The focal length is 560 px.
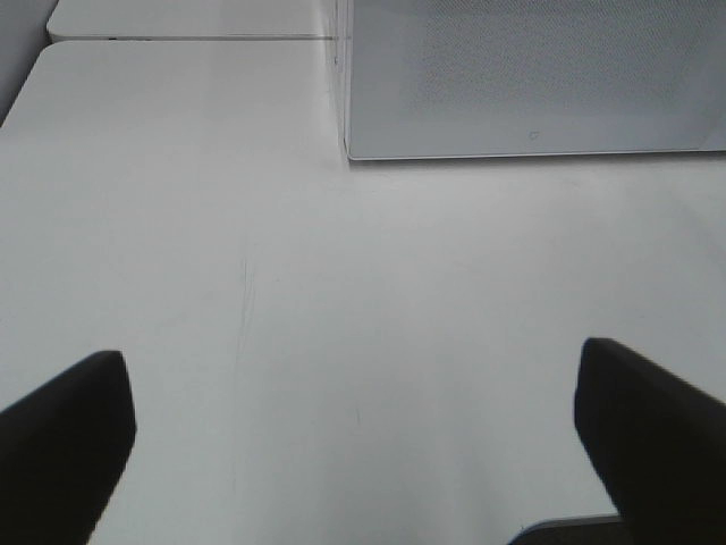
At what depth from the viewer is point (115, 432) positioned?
112 millimetres

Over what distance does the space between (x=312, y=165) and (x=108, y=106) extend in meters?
0.238

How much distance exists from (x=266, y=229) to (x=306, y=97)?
201mm

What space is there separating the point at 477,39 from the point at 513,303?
8.43 inches

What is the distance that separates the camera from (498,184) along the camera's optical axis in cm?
53.2

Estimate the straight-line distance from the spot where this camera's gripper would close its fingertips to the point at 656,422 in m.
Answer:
0.056

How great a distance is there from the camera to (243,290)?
17.56 inches

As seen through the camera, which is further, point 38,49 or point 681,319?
point 38,49

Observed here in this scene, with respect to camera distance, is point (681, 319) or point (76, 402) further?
point (681, 319)

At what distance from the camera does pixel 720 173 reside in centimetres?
54.8

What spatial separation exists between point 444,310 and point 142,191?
295 mm

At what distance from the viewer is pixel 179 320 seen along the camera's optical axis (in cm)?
42.5

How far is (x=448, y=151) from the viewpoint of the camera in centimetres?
53.7

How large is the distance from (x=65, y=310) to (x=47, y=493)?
38.1 centimetres

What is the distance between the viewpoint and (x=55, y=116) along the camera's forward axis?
58.7 cm

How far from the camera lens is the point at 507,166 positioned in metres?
0.549

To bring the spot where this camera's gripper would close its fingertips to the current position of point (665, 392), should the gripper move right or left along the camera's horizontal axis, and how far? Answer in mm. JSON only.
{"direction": "right", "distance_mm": 51}

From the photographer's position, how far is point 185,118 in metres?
0.590

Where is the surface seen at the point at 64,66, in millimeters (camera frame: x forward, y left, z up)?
(649, 341, 208)

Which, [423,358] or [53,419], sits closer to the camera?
[53,419]

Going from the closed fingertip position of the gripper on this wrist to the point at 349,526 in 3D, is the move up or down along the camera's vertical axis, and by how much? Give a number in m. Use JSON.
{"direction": "down", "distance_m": 0.132}

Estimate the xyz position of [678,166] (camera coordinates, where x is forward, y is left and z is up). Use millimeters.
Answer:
(554, -311, 80)

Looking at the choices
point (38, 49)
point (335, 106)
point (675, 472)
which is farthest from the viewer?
point (38, 49)

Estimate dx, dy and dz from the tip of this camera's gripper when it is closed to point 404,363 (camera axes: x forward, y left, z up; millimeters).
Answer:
(284, -32, -52)

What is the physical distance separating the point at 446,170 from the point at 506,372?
0.217 meters

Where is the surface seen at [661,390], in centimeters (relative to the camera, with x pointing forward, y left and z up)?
(9.5, -5.0, -2.4)

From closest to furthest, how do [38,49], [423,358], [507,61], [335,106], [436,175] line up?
[423,358] → [507,61] → [436,175] → [335,106] → [38,49]
